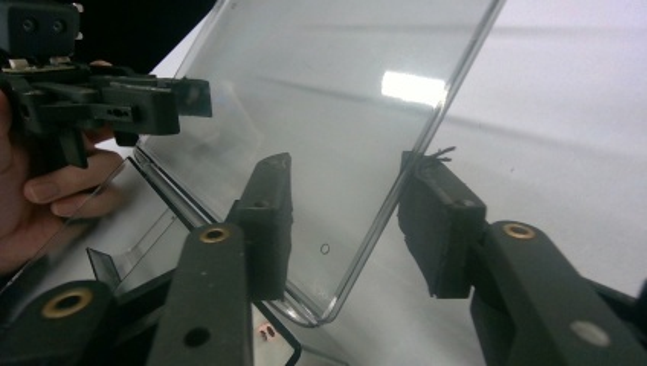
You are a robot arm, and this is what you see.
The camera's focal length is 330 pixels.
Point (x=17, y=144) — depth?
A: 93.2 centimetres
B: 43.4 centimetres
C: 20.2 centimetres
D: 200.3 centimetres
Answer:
C
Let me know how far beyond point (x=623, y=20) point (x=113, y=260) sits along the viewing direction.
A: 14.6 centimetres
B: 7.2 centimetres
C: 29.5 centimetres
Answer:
B
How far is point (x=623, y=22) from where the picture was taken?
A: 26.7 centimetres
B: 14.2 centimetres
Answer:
B
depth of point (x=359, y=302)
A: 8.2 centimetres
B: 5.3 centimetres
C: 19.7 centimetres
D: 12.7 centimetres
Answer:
D
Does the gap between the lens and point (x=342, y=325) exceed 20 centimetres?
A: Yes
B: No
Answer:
B
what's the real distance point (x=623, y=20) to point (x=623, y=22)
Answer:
0.1 centimetres
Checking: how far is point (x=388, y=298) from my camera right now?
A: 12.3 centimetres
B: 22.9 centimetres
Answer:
A
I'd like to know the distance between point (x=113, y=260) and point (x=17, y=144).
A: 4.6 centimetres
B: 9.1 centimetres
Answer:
B
